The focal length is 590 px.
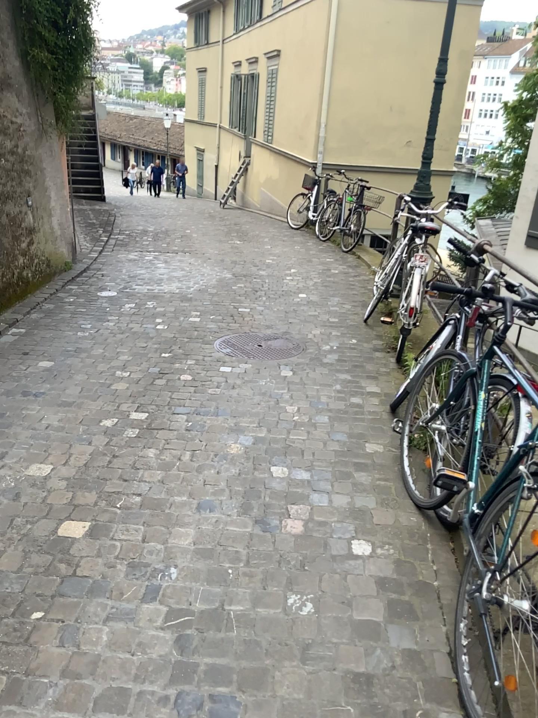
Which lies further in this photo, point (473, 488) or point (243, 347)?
point (243, 347)

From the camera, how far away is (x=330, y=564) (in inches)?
86.0

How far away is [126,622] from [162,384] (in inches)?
78.2

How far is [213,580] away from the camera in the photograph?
208cm

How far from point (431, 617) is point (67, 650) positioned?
115 cm

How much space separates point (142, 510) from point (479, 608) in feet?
4.52

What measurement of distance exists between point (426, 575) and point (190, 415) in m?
1.63

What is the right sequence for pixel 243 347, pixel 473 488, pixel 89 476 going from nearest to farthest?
pixel 473 488 → pixel 89 476 → pixel 243 347

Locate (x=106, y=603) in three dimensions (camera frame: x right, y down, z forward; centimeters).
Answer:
(-53, 83, 195)

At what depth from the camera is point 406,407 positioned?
9.52ft

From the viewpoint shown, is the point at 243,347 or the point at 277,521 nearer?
the point at 277,521

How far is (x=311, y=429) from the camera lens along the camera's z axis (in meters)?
3.25

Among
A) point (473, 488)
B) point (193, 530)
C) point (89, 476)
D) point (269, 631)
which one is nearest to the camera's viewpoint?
point (269, 631)

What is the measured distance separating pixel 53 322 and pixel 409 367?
2.85 m

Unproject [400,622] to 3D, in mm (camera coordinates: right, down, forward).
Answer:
(429, 876, 1919)

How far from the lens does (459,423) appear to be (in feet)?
8.35

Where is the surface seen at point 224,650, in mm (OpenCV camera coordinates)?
(-131, 899, 1786)

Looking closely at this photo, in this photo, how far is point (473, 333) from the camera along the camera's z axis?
8.46ft

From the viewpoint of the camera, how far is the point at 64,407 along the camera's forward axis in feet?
11.1

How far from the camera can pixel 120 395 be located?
11.6ft

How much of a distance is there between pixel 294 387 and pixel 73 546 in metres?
1.90

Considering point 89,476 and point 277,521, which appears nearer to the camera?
point 277,521

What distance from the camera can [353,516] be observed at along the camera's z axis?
2.48 m
